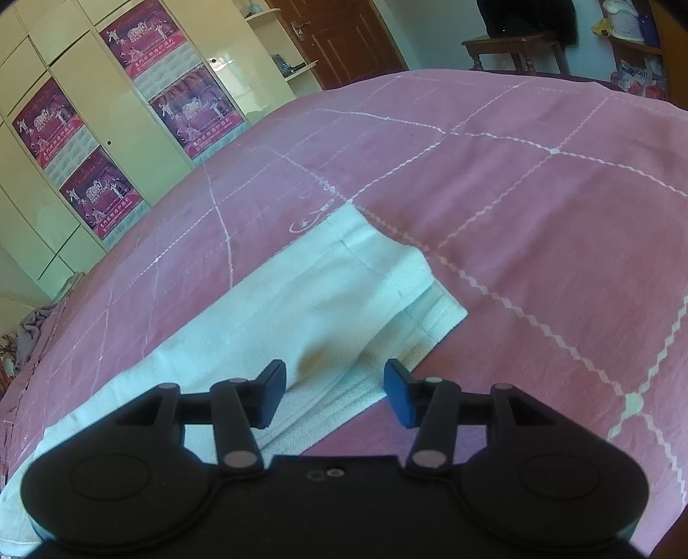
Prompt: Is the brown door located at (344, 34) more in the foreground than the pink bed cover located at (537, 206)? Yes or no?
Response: no

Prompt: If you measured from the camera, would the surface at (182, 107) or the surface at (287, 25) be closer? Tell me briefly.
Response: The surface at (182, 107) is nearer.

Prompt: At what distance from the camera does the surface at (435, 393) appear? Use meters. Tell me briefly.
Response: Depth: 0.088 m.

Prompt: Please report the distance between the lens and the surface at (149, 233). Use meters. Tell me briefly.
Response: It's 0.752 m away.

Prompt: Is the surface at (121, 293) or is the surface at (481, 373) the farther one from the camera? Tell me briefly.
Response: The surface at (121, 293), by depth.

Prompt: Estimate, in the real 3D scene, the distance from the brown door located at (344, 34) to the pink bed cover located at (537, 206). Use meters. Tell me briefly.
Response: About 2.593 m.

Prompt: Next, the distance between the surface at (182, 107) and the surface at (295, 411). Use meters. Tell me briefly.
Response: It's about 1.875 m.

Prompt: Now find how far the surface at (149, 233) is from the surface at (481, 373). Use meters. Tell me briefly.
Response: About 0.869 m, straight-line.

